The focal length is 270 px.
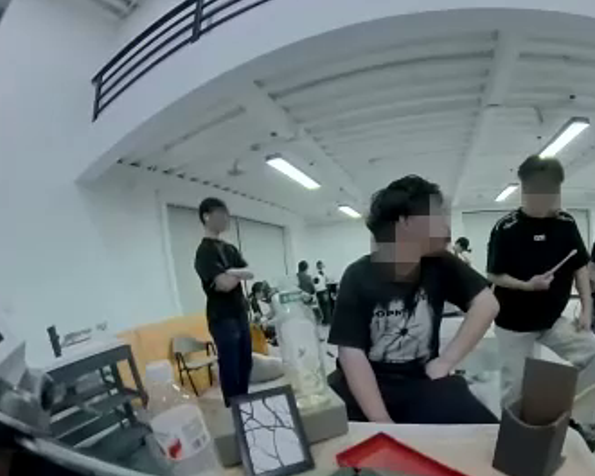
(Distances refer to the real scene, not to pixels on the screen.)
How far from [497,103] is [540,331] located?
6.945ft

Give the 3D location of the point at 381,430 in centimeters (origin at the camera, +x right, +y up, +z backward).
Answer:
(14.2, -33.8, -38.4)

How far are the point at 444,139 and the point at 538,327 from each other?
8.845ft

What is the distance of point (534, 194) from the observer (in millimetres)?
1043

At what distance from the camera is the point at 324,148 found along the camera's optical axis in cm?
334.1

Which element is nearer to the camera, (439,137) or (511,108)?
(511,108)

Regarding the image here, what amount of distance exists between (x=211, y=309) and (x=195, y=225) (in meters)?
2.33

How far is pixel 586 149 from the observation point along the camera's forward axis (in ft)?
8.39

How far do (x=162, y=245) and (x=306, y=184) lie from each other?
185.6 centimetres

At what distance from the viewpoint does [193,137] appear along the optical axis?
2.85m

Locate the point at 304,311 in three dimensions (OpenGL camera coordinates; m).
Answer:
(0.010, -0.127, -0.467)

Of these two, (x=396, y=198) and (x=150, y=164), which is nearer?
(x=396, y=198)

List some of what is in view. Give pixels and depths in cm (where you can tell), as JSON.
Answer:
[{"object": "black T-shirt", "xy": [407, 322], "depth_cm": 76.0}, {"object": "dark square holder", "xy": [532, 421]}]

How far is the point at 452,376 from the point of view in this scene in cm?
66.8

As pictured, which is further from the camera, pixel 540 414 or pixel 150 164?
pixel 150 164

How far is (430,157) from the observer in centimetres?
351.6

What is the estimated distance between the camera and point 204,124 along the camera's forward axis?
265.9cm

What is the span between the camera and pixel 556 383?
207 mm
